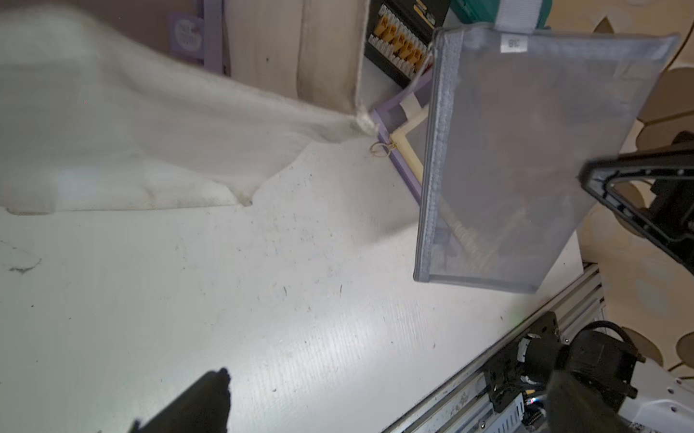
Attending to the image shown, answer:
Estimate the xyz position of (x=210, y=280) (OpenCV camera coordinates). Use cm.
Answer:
(-11.7, 5.2, 30.5)

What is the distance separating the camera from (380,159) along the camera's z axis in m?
0.390

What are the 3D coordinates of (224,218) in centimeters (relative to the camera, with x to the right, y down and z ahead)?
(-10.8, 0.1, 31.2)

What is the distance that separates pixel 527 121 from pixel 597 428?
164 mm

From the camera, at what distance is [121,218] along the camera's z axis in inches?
11.10

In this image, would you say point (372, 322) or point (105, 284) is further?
point (372, 322)

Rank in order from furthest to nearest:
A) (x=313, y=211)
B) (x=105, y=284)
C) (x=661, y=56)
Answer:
(x=313, y=211)
(x=105, y=284)
(x=661, y=56)

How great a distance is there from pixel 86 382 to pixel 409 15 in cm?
45.8

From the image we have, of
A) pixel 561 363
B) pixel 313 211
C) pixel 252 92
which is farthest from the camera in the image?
pixel 561 363

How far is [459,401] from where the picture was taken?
42.0cm

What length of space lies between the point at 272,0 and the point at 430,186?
143 millimetres

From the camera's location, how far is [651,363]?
13.79 inches

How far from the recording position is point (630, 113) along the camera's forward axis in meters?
0.168

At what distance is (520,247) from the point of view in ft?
0.837

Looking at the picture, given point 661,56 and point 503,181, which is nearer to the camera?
point 661,56

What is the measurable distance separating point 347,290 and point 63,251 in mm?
234

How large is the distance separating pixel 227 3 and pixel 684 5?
26.99 inches

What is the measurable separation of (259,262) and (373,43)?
0.264 metres

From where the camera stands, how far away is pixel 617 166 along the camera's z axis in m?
0.185

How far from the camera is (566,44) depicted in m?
0.153

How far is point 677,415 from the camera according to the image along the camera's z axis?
309mm

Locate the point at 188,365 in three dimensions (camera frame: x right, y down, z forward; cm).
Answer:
(-13.0, 11.7, 29.5)

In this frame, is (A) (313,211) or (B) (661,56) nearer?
(B) (661,56)
